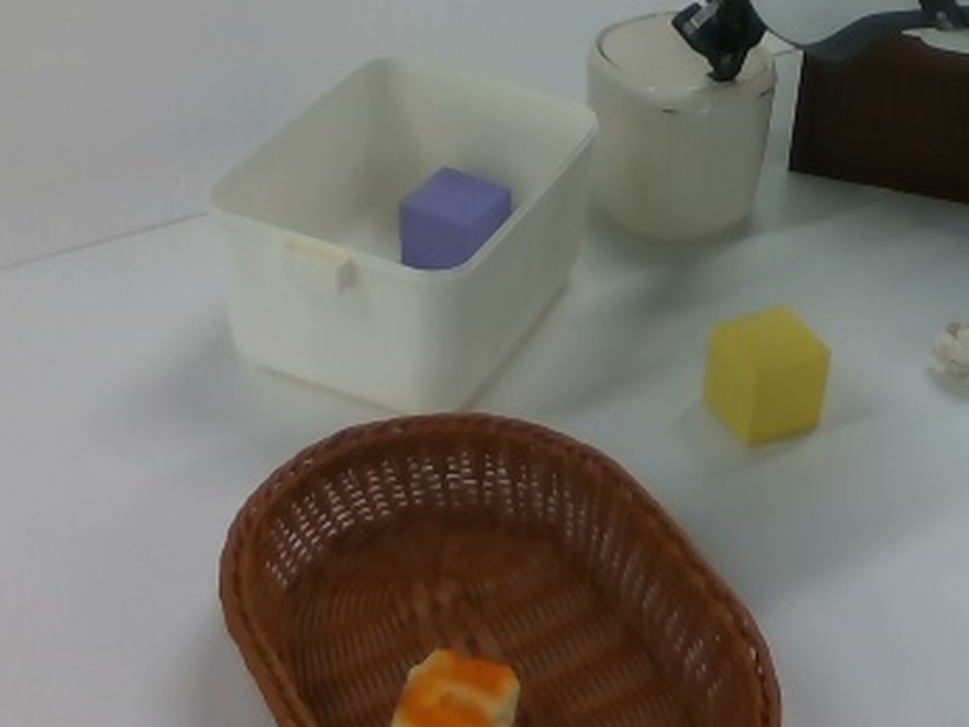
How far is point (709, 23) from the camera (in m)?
1.171
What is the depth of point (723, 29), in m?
1.221
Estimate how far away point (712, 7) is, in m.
1.161
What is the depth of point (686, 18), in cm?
116.7
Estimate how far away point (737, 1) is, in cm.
115.2
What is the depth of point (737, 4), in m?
1.156
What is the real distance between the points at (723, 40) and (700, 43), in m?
0.052
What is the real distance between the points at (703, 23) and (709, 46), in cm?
2.2
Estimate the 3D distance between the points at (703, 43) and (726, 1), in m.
0.037
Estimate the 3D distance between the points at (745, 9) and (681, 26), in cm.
4.6
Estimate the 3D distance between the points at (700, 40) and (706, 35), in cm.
1.0
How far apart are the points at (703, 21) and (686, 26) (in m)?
0.012
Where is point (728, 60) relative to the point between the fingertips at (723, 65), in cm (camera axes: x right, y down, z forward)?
0.4, -0.2, -2.5
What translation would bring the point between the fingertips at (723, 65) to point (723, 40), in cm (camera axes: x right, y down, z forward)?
0.0, -1.3, -5.5
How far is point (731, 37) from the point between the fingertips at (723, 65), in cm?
6.2
